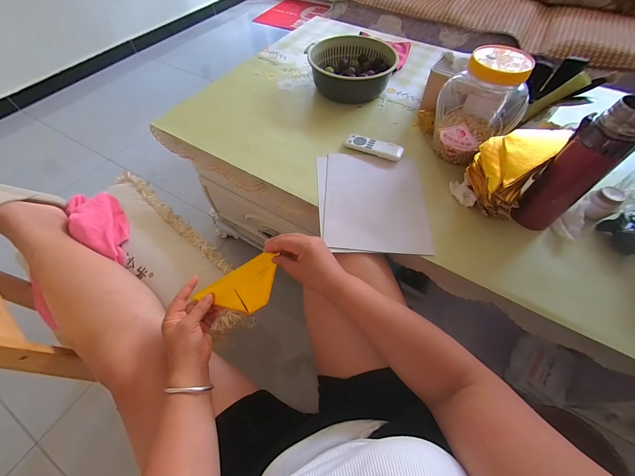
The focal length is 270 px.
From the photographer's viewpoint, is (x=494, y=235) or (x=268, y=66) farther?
(x=268, y=66)

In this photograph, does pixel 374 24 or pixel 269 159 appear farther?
pixel 374 24

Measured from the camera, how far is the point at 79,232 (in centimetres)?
58.1

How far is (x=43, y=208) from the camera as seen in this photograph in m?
0.596

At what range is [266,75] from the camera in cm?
78.5

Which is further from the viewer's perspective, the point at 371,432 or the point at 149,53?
the point at 149,53

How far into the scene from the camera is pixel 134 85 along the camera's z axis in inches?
79.13

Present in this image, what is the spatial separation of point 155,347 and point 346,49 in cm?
85.7

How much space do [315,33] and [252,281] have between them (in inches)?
36.79

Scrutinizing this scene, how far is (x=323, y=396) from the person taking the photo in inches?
19.21

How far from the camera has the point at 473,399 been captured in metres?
0.289

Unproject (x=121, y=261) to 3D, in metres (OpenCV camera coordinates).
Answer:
(-0.421, 0.051, 0.584)

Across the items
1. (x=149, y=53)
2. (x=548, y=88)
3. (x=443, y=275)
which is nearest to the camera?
(x=443, y=275)

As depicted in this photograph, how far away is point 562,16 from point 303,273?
171.8 cm

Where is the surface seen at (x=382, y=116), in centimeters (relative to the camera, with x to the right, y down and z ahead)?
(16.3, -30.7, 68.6)

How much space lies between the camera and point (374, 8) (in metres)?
1.274

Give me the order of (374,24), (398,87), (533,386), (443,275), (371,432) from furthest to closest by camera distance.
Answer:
(374,24) → (398,87) → (533,386) → (443,275) → (371,432)

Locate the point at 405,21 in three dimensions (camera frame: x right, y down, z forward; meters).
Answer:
(0.402, -0.990, 1.248)

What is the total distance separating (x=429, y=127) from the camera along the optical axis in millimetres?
621

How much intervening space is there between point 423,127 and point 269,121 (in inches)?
14.54

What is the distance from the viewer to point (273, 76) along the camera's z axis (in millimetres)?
782

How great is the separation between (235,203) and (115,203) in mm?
292

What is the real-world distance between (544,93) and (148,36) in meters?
2.669
